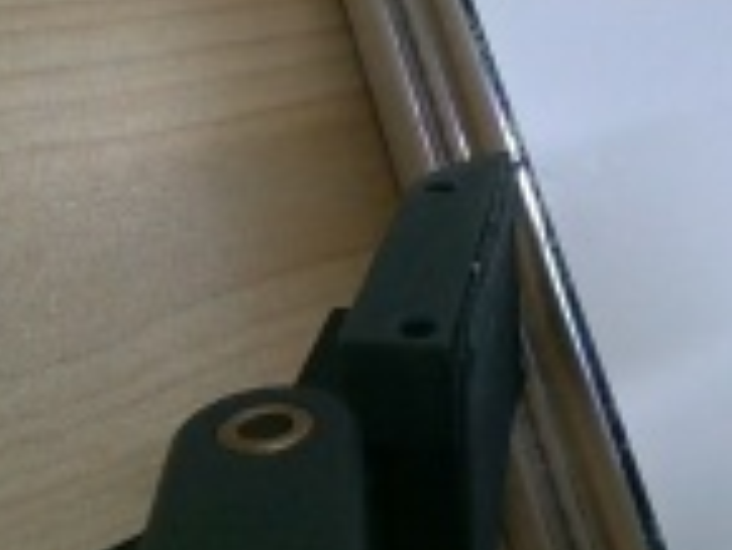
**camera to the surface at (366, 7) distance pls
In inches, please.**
Approx. 5.0 inches

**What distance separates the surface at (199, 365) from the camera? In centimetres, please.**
Approx. 12.5 centimetres

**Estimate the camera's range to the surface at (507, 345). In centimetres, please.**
Approx. 8.8 centimetres

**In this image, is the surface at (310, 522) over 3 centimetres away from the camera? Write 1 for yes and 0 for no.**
1

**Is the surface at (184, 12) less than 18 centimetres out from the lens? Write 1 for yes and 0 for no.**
1

